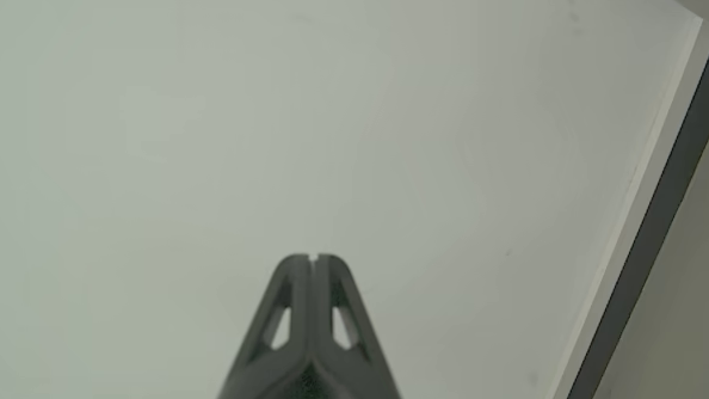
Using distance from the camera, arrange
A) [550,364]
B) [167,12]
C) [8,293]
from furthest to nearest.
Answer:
[550,364], [8,293], [167,12]

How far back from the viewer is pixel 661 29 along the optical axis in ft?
2.11

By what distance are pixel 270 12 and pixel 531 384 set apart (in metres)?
0.62

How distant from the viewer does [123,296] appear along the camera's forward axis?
712 mm

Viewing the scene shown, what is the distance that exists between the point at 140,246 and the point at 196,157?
137mm

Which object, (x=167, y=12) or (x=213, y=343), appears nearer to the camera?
(x=167, y=12)

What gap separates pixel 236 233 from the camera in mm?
691

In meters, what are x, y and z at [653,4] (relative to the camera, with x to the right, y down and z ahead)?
(0.310, -0.202, 0.630)

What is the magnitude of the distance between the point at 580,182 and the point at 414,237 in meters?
0.21

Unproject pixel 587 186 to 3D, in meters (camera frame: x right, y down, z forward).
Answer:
(0.279, -0.014, 0.717)

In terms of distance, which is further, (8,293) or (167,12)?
(8,293)

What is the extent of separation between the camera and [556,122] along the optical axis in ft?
2.22

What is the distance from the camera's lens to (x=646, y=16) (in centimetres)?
63.6

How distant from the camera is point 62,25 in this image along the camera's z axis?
1.880 feet

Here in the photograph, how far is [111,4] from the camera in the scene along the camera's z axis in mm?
571

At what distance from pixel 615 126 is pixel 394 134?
0.835 feet

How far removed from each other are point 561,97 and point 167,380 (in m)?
0.61

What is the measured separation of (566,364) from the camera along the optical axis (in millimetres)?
828

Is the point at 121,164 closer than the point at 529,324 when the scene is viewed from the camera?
Yes

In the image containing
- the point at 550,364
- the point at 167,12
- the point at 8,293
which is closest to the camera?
the point at 167,12

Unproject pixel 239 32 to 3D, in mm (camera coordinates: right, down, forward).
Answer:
(-117, -168, 595)

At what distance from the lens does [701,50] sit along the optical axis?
648mm

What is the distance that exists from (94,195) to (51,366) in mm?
269
